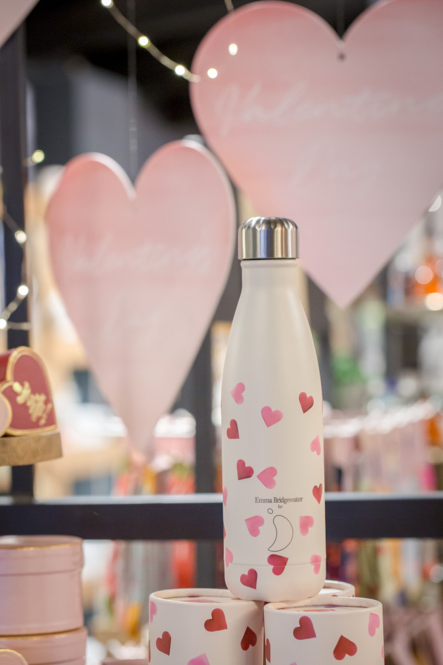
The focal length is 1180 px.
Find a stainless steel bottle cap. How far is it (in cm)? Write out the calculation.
Pixel: (268, 239)
Edges: (239, 239), (298, 238)
Apparent span = sqrt((298 - 239)**2 + (239 - 238)**2) = 59 px
Actual span ~ 4.1 cm
Distance from the camera = focal length * actual span / apparent span = 1180 * 4.1 / 59 = 82.0 cm
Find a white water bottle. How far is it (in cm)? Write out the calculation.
Pixel: (272, 427)
Edges: (267, 217), (275, 601)
Apparent span = sqrt((275 - 267)**2 + (601 - 217)**2) = 384 px
Actual span ~ 26.4 cm
Distance from the camera = focal length * actual span / apparent span = 1180 * 26.4 / 384 = 81.1 cm
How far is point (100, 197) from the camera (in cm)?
110.0
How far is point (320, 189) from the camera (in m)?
1.04
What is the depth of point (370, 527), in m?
1.02
